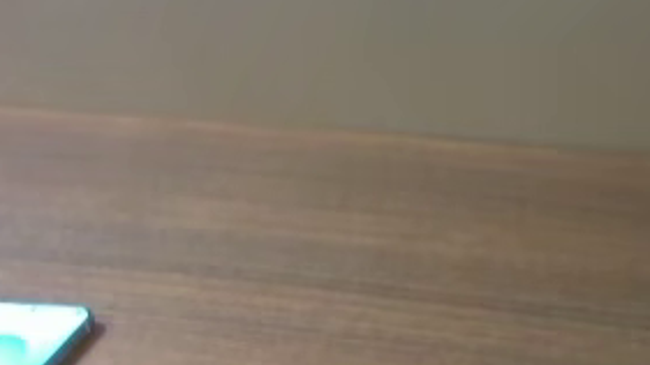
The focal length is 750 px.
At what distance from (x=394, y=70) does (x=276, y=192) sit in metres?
0.15

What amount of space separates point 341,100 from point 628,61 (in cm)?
24.4

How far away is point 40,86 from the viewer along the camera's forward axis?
746 millimetres

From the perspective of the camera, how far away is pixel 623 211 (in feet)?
1.66

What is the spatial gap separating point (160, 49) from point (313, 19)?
145 mm

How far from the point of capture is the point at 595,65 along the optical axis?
0.57 m

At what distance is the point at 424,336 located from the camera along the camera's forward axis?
1.334ft

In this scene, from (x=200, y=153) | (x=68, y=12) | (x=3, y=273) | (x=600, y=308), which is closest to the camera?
(x=600, y=308)

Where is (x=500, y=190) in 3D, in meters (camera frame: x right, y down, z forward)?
(0.131, 0.006, 0.547)

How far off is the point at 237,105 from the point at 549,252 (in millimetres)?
331

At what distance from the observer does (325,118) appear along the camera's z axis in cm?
66.9

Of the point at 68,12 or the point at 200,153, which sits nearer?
the point at 200,153

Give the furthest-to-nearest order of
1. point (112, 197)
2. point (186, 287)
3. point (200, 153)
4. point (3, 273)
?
point (200, 153) → point (112, 197) → point (3, 273) → point (186, 287)

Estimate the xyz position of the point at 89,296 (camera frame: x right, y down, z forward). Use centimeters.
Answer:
(-13.2, 6.6, 46.8)

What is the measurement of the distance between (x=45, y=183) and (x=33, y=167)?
0.113 feet

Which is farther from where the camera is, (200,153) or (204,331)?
(200,153)

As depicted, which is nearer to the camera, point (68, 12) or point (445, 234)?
point (445, 234)

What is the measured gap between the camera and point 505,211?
1.701 feet

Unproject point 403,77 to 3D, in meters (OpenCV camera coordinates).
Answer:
(0.067, -0.088, 0.628)

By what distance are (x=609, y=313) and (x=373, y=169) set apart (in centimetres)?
23.9

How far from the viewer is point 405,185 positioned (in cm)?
56.5

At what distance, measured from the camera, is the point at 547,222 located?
0.50m

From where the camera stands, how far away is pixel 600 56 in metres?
0.57
